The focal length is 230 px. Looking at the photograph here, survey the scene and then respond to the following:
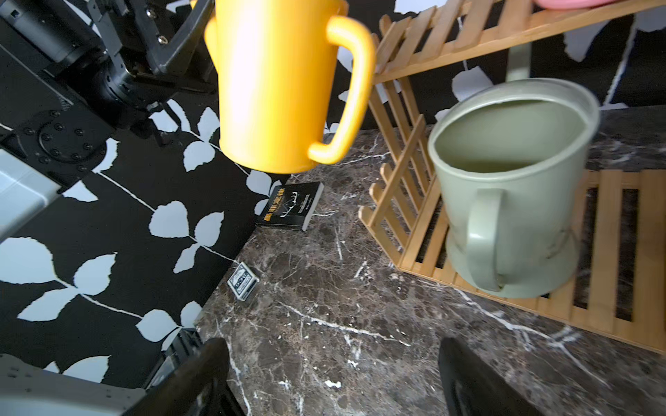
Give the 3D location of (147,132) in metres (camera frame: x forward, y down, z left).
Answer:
(0.296, -0.097, 0.231)

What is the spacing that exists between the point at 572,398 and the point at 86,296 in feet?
2.817

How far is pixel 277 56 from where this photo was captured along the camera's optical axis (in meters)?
0.146

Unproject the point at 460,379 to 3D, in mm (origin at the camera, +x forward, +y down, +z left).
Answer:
(77, 51, -43)

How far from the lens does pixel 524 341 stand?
28.8 centimetres

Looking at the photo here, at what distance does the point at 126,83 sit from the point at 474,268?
320 millimetres

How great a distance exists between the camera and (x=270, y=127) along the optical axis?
16.5 cm

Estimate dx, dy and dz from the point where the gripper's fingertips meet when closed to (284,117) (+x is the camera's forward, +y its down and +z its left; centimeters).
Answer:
(6.9, -11.4, 3.3)

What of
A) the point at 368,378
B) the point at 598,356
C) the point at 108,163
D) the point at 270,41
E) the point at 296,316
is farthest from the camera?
the point at 108,163

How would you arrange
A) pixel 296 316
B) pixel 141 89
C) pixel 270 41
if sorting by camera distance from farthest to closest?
pixel 296 316 → pixel 141 89 → pixel 270 41

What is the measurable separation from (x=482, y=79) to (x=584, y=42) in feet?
0.434

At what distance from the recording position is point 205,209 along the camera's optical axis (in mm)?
675

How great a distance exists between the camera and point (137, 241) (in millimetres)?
578

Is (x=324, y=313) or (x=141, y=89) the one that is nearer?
(x=141, y=89)

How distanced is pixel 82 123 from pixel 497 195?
1.238 ft

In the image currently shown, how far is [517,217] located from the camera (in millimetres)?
200

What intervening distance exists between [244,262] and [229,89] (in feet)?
1.950

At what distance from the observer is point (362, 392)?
0.349m

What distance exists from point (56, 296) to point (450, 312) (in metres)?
0.780

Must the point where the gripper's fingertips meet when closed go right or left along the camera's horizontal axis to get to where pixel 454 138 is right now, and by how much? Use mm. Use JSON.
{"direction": "right", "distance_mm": 122}

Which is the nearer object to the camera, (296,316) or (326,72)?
(326,72)

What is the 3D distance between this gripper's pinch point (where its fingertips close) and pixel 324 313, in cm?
38.3

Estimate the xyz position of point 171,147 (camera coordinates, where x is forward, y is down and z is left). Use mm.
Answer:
(600, -160, 408)

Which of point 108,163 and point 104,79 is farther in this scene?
point 108,163

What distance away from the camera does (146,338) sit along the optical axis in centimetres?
61.8

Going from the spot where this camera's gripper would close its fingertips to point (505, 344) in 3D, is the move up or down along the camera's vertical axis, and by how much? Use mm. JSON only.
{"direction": "down", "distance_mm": 104}

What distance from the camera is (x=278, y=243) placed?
0.645 m
